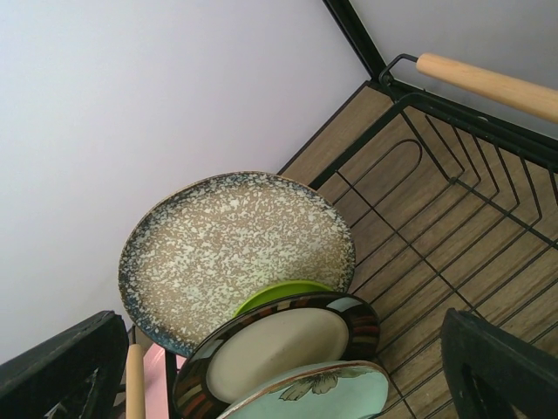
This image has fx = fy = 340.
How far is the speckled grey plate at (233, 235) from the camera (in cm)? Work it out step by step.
Actual size ~ 25.7 cm
Opposite edges: (122, 298), (334, 210)
Apparent size = sqrt((334 - 122)**2 + (298 - 210)**2) = 230 px
Depth = focal length * actual size / apparent size = 340 * 25.7 / 230 = 38.0 cm
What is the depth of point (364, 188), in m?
0.547
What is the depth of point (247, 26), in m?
0.582
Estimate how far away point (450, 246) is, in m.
0.410
